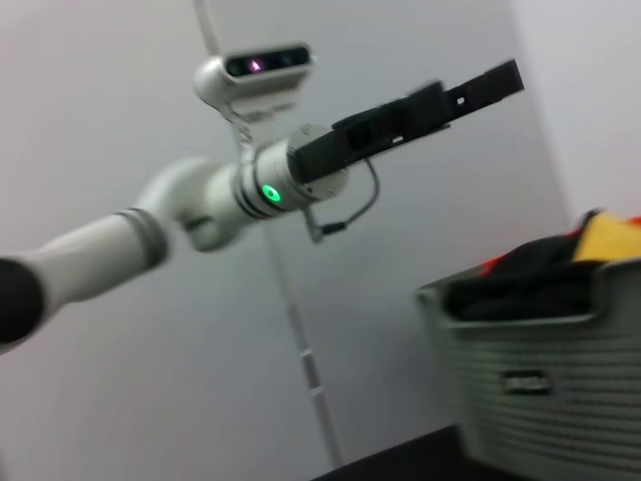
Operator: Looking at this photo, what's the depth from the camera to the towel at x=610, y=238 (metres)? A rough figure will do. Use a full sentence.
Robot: From the viewpoint of this photo, the towel at x=610, y=238 is 0.52 m away.
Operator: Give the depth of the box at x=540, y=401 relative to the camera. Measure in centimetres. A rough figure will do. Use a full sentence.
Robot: The box at x=540, y=401 appears at a camera distance of 52 cm.
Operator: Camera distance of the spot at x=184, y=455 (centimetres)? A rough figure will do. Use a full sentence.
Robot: In this image, the depth of the spot at x=184, y=455 is roughly 69 cm.
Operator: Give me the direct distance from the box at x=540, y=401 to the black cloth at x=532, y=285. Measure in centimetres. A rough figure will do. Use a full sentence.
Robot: Measured in 3D, the distance from the box at x=540, y=401 to the black cloth at x=532, y=285 is 10 cm.
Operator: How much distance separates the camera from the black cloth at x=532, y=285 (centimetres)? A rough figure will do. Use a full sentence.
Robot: The z-distance from the camera to the black cloth at x=532, y=285 is 53 cm.
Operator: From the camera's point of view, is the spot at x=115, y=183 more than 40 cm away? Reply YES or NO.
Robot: YES
